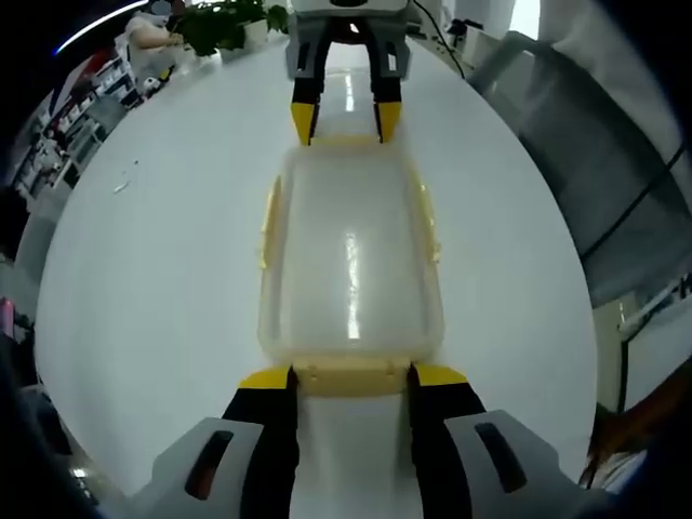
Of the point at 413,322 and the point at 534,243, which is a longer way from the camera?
The point at 534,243
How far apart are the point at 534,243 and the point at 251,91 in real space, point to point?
44.2 centimetres
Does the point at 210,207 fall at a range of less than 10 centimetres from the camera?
Nope
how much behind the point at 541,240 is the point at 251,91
12.0 centimetres
